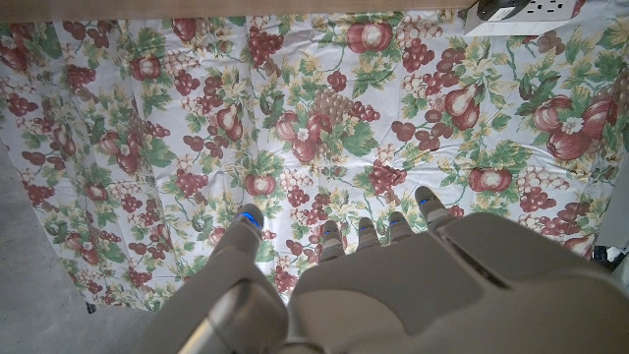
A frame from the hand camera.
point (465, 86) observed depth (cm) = 47.8
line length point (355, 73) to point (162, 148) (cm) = 56.4
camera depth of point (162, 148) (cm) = 62.5
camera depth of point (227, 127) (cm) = 60.3
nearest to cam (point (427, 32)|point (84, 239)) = point (427, 32)
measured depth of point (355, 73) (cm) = 50.9
